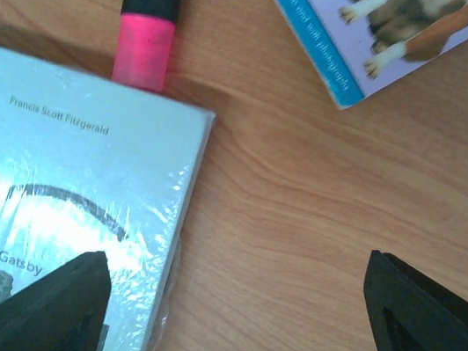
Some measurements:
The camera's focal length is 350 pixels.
The gripper is over the Gatsby book @ (57,193) and must go to the dog book @ (391,0). Which way across the image should it move, right or left? -> Right.
Suppose the Gatsby book @ (57,193) is rotated so it points at the dog book @ (391,0). Does it then point left or right in the camera's view? -> Right.
